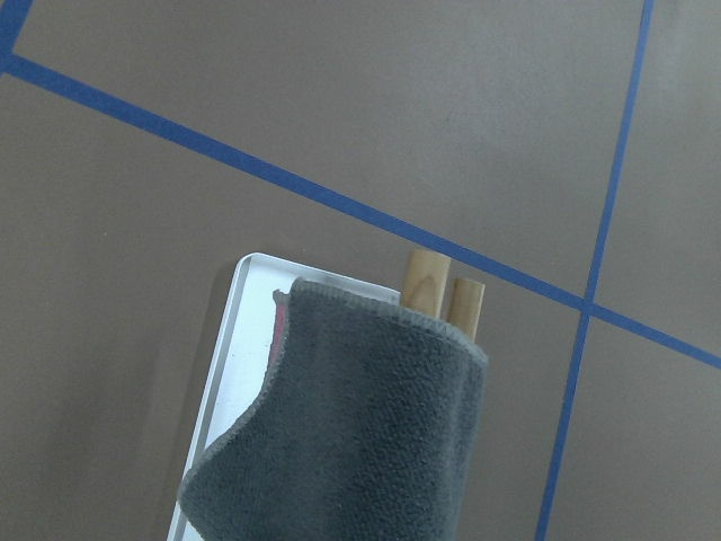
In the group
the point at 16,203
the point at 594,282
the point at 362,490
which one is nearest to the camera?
the point at 362,490

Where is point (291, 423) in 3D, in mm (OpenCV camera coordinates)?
(-25, 54, 190)

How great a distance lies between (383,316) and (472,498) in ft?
0.772

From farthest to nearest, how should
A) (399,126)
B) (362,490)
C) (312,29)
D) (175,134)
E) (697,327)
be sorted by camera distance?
(697,327)
(399,126)
(312,29)
(175,134)
(362,490)

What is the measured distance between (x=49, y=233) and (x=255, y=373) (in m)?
0.121

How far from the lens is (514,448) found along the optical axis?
36.9 centimetres

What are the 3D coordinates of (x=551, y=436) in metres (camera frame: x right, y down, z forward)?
(0.140, 0.120, 0.386)

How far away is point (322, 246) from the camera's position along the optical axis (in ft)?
1.005

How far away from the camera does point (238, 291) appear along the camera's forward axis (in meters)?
0.281

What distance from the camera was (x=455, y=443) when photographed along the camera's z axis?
189 millimetres

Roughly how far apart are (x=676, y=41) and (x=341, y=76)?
1.112ft

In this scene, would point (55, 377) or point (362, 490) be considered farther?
point (55, 377)

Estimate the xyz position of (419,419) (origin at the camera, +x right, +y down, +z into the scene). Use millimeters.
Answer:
(19, 48, 171)

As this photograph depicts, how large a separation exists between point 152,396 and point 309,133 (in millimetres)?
166

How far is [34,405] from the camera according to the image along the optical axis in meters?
0.240

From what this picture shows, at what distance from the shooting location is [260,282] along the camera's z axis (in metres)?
0.286

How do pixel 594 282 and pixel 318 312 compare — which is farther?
pixel 594 282

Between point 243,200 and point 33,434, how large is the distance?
0.150 m

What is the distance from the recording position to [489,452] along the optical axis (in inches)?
14.15

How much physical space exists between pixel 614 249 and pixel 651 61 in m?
0.170

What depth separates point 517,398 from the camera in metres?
0.372

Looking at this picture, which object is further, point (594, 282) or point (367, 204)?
point (594, 282)

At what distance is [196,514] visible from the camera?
0.197 meters
